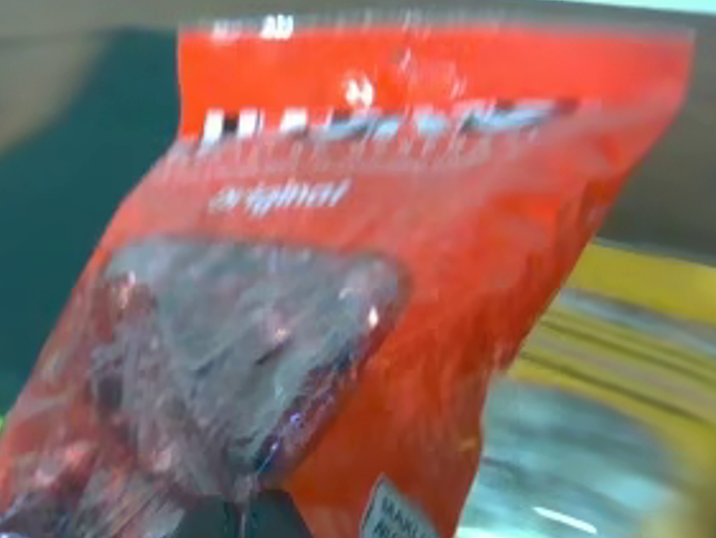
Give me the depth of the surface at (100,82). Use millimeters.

461

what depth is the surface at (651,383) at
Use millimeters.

307

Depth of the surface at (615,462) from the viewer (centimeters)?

29.2

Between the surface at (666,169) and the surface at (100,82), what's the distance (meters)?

0.298

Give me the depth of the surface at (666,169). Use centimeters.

38.3

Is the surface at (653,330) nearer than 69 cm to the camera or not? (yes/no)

Yes

